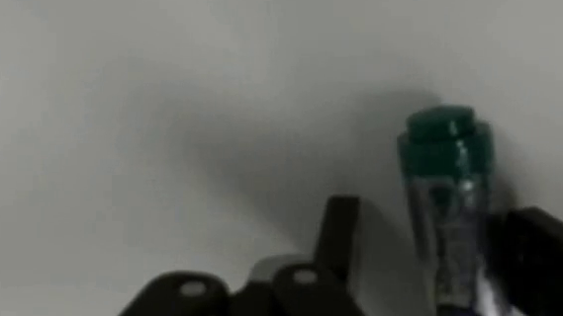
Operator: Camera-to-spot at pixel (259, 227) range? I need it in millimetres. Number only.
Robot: 178
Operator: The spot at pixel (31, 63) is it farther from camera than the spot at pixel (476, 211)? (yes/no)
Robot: yes
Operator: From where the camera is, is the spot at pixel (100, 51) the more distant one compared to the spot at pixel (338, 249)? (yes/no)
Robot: yes
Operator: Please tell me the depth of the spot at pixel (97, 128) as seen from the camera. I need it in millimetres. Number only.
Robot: 178
